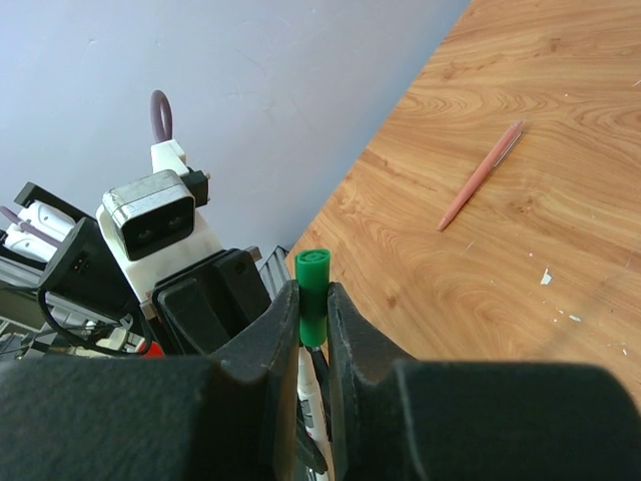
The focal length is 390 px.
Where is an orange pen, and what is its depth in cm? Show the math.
Position in the image: (513, 132)
Edges: (437, 229), (523, 120)
Size in the image = sqrt((523 - 437)^2 + (229 - 120)^2) = 139 px
Physical size: about 14.8 cm
Distance from the camera = focal length * physical size / size in the image = 390 * 14.8 / 139 = 41.5 cm
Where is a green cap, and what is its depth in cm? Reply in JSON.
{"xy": [312, 263], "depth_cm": 13.2}
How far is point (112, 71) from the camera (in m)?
0.644
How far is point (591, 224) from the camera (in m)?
0.301
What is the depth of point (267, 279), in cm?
78.8
